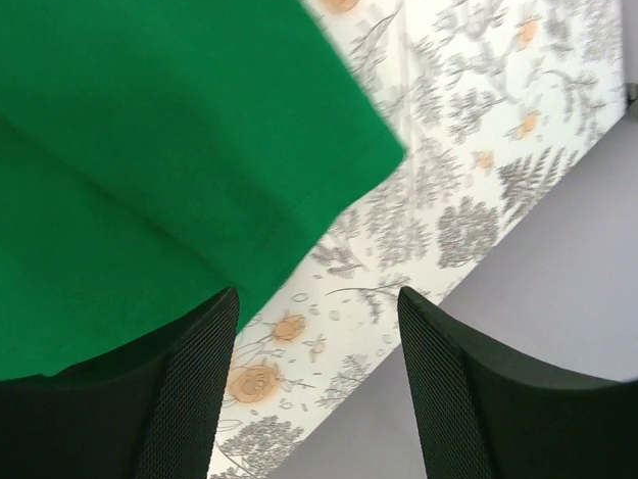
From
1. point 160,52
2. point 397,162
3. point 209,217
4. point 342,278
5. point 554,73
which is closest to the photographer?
point 160,52

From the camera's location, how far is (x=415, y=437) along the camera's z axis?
0.882ft

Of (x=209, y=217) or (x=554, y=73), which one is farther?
(x=554, y=73)

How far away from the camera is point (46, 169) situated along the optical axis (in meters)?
0.143

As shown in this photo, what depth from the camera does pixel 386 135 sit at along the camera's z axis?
200 millimetres

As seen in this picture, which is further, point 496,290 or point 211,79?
point 496,290

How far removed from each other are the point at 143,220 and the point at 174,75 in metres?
0.059

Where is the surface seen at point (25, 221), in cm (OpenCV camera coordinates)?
(-10.8, -0.7, 14.6)

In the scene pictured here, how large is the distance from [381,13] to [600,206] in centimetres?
24.5

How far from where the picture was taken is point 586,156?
335 mm

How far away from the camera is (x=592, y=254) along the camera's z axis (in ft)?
0.959

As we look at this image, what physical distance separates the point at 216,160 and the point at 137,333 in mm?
88

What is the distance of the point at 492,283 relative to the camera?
31.6 centimetres

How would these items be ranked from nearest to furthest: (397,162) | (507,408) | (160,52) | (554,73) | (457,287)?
(507,408)
(160,52)
(397,162)
(554,73)
(457,287)

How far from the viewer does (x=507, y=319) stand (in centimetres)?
29.2

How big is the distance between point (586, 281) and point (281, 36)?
26.3 centimetres

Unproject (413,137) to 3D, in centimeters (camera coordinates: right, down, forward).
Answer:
(5.3, -5.7, 22.5)

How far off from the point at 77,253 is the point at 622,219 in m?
0.355

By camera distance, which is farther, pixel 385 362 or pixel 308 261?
pixel 385 362

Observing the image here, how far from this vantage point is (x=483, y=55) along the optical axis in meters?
0.228

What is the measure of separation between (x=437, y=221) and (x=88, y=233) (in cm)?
19.6

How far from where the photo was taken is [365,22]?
7.32 inches

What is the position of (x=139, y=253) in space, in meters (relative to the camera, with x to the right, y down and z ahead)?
(-0.076, 0.006, 0.169)
